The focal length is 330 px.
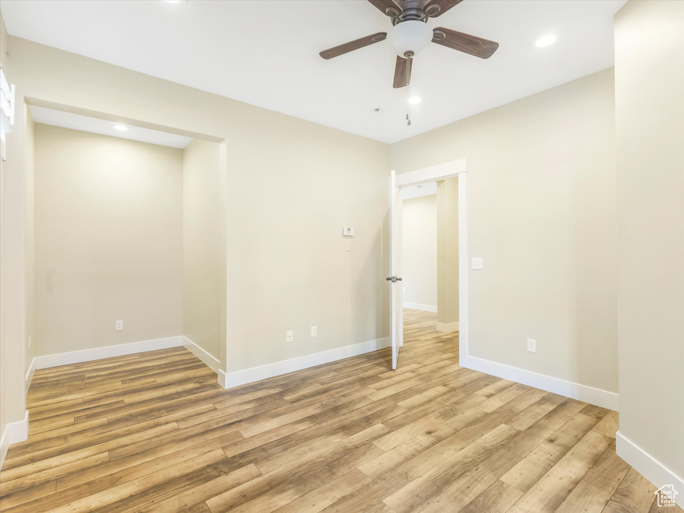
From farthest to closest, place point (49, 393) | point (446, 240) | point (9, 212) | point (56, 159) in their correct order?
point (446, 240), point (56, 159), point (49, 393), point (9, 212)

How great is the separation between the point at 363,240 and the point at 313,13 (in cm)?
257

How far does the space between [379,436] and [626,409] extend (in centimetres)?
150

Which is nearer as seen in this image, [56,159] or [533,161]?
[533,161]

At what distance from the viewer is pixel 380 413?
2.56 metres

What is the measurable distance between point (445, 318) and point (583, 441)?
3128 millimetres

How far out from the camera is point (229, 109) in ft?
10.2

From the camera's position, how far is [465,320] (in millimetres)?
3576

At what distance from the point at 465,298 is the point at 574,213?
1.31 metres

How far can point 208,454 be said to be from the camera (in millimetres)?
2043

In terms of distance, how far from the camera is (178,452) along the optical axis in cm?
207

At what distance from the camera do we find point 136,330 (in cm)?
425

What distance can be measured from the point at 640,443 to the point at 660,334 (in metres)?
0.65

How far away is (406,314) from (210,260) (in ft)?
14.6

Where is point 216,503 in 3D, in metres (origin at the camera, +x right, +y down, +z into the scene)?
(-0.63, 1.23, 1.62)

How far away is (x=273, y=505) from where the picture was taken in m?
1.61

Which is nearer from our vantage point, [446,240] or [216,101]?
[216,101]

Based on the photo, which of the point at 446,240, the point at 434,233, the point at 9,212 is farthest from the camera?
the point at 434,233

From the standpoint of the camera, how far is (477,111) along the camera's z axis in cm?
342

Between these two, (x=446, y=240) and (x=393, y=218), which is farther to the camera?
(x=446, y=240)

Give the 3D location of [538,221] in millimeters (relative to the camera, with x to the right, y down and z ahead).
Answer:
(1822, -325, 3025)

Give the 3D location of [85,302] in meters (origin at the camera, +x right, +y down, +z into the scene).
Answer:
(-3.07, 0.55, 3.91)

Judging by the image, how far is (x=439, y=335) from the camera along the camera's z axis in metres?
5.06
